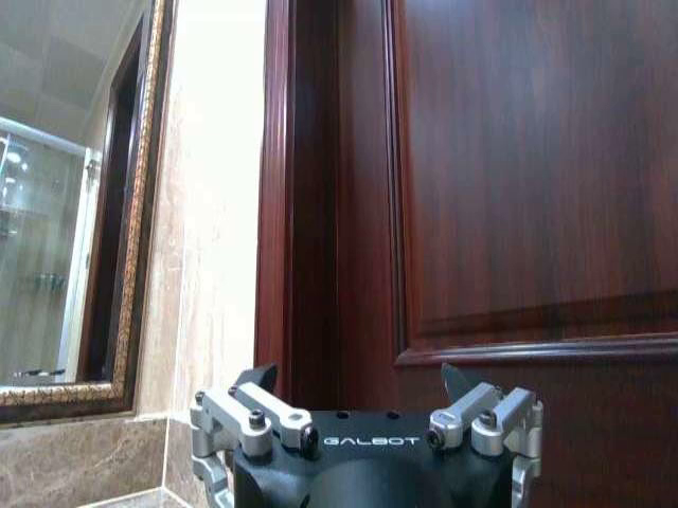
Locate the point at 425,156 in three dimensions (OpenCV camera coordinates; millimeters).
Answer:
(122, -116, 520)

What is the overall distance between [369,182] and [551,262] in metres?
0.297

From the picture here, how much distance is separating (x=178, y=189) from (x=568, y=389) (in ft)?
2.885

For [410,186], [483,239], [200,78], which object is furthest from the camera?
[200,78]

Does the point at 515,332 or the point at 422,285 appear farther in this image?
the point at 422,285

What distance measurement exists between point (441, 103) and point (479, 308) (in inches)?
9.33

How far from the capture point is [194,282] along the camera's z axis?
2.610 ft

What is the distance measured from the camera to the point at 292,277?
0.546m

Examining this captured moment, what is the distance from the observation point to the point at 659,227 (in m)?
0.324

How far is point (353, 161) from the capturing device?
62.4 centimetres

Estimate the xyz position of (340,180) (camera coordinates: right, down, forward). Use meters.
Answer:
(-0.007, -0.108, 0.640)

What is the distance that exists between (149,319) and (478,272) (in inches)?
28.31

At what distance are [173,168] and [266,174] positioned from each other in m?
0.420

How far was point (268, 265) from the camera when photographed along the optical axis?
22.10 inches

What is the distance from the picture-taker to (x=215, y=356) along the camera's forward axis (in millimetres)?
674

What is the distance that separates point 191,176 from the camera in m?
0.905

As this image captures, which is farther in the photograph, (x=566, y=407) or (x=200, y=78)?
(x=200, y=78)

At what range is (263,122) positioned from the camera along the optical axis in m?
0.633

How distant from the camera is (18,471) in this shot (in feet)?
1.951

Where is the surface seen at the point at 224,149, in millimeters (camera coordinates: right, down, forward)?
(-278, -189, 798)

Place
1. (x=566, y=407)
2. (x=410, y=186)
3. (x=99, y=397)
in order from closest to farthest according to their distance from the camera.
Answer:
(x=566, y=407) < (x=410, y=186) < (x=99, y=397)

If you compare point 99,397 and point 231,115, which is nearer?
point 99,397

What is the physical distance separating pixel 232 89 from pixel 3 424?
0.649 m
